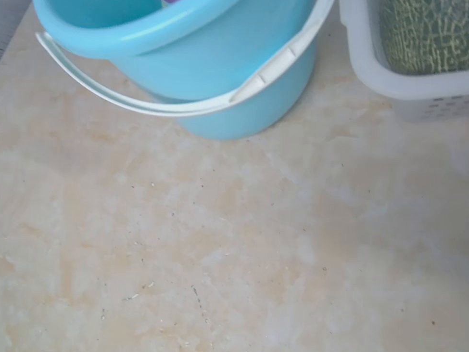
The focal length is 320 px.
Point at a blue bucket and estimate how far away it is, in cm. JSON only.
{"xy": [210, 52], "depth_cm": 20.1}
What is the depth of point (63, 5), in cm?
23.9
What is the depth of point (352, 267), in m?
0.261
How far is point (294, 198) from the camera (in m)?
0.297
